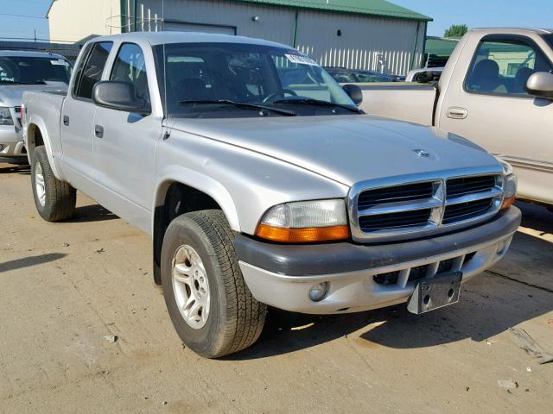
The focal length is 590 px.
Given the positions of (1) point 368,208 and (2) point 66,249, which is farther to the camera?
(2) point 66,249

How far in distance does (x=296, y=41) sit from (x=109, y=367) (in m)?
26.4

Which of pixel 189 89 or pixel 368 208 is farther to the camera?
pixel 189 89

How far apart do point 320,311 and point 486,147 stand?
3.44 meters

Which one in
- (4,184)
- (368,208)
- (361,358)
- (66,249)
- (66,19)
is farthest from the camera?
(66,19)

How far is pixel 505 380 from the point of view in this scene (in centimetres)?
322

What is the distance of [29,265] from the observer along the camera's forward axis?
4.81 meters

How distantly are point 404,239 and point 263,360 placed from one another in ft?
3.56

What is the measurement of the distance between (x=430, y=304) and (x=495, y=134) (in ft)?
9.80

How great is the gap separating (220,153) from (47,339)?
1589 mm

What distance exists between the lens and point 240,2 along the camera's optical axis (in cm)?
2603

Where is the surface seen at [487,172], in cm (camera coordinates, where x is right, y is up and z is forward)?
(120, 20, 335)

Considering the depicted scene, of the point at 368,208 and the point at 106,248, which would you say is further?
the point at 106,248

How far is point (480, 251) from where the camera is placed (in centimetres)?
335

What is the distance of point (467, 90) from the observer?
585 centimetres

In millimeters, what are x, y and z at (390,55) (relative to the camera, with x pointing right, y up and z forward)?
(6145, 8139, 31594)

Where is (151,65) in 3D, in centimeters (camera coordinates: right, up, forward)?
(-85, 96, 398)

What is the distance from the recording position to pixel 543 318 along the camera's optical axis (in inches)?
159

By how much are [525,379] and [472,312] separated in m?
0.86

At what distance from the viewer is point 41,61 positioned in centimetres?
984

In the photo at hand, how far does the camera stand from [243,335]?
10.2ft

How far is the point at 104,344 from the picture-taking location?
3.51 meters

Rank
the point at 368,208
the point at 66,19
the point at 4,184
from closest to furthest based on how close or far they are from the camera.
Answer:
the point at 368,208 < the point at 4,184 < the point at 66,19
